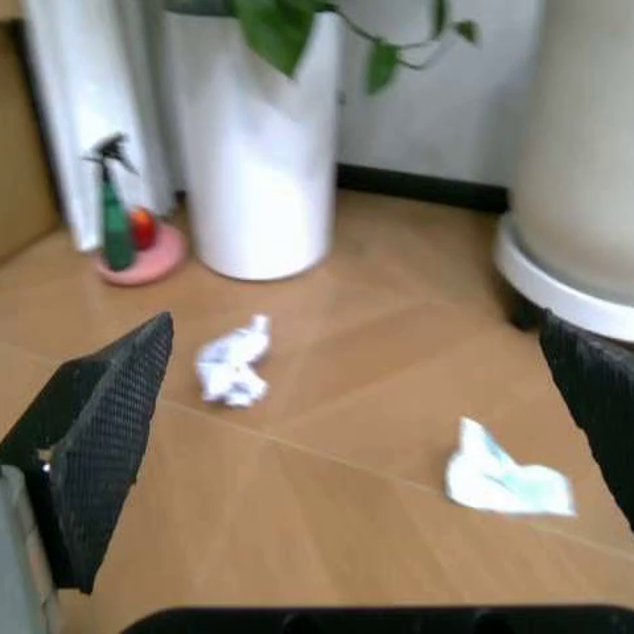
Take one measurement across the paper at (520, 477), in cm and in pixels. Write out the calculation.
Real size ≈ 16.7 cm
Endpoints: (451, 457), (571, 493)
Size in the image = √((571 − 451)² + (493 − 457)²) = 125 px
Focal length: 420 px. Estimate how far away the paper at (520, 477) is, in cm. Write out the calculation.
Distance = focal length × real size ÷ size in the image = 420 × 16.7 ÷ 125 = 56.1 cm
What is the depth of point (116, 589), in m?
0.510
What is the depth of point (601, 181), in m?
0.666
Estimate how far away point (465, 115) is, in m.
1.170
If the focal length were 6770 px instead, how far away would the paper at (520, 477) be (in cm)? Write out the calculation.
Distance = focal length × real size ÷ size in the image = 6770 × 16.7 ÷ 125 = 904.5 cm
